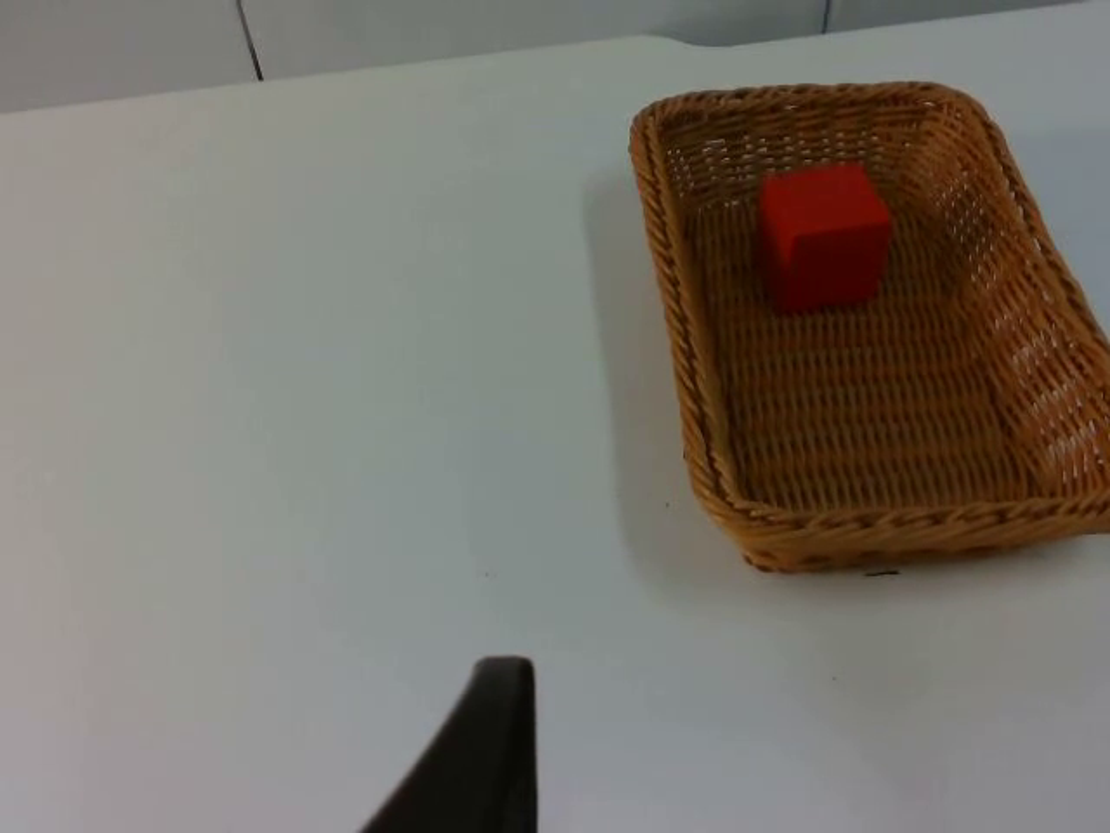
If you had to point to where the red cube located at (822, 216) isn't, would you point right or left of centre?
Left.
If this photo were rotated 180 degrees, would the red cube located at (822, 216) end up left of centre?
Yes.
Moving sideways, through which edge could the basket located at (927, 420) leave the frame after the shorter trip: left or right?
Right.
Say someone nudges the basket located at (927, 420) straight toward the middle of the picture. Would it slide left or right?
Left.
